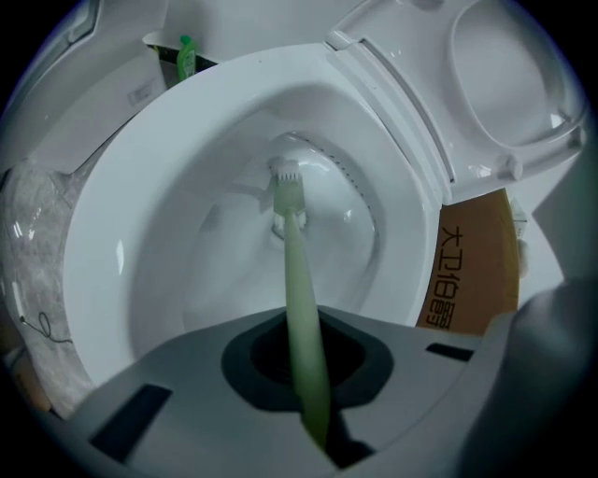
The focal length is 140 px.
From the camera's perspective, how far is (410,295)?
15.1 centimetres

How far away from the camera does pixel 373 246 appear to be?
10.48 inches

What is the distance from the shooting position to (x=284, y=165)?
192 millimetres

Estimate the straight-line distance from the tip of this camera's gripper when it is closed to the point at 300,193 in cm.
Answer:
14.3

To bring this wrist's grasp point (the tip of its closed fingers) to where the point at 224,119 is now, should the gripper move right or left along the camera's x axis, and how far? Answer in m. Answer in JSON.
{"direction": "left", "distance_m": 0.049}

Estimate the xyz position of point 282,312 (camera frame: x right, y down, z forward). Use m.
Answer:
(-0.012, 0.050, 0.089)

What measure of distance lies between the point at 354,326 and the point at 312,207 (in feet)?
0.871

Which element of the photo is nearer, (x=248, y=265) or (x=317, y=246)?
(x=248, y=265)

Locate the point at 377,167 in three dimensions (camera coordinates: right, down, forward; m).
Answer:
(0.122, -0.112, 0.192)

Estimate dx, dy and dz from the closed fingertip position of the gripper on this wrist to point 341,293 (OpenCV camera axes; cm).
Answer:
(7.4, 5.6, 15.3)

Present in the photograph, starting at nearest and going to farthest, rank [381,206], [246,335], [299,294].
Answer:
[246,335] < [299,294] < [381,206]

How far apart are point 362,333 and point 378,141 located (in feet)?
0.729

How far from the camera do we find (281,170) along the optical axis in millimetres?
190

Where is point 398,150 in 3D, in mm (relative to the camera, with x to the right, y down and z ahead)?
(137, -123, 154)

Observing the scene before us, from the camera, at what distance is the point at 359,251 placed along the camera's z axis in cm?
28.0

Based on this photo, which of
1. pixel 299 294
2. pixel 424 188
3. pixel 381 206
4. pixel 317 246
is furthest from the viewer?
pixel 317 246

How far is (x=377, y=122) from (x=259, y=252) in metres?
0.300

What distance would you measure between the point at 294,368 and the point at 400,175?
258 millimetres

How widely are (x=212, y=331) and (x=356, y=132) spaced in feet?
0.836

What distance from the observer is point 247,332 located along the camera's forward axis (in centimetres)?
6.4

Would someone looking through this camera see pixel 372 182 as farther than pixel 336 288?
No

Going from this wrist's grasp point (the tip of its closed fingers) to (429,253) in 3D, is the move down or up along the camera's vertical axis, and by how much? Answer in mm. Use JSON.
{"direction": "up", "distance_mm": 30}

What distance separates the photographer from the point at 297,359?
0.067 meters

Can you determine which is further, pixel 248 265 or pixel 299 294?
pixel 248 265

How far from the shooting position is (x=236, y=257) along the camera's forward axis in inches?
9.83

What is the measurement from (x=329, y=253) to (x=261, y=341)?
257 millimetres

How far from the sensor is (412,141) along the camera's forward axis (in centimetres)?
14.5
